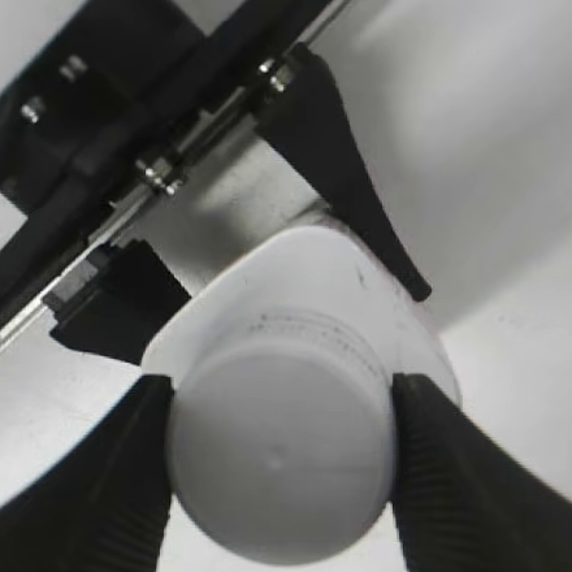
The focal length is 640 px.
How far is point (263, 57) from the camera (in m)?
0.153
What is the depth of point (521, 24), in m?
0.199
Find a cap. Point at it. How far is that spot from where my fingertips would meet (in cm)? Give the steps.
Where the fingertips would meet: at (284, 421), depth: about 12.1 cm
Cap: at (281, 449), depth: about 9.6 cm
Ahead = object depth - fingertip depth = 9.6 - 12.1 = -2.5 cm
Right of the fingertips: about 0.0 cm
Down from the fingertips: about -0.1 cm
Distance = sqrt(ahead^2 + right^2 + down^2) = sqrt((-2.5)^2 + 0.0^2 + (-0.1)^2) = 2.5 cm
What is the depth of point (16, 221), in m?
0.235
